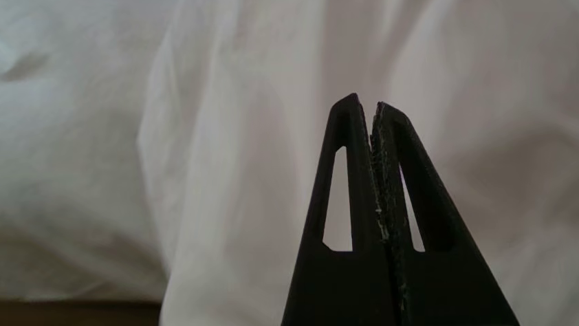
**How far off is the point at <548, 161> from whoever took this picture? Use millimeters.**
236 millimeters

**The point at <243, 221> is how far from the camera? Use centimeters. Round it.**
25 centimeters

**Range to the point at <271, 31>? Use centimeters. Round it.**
29 centimeters

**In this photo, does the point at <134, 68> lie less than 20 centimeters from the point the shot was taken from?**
no

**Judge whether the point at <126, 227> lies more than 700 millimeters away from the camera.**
no

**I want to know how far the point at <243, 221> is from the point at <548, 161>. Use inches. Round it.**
7 inches

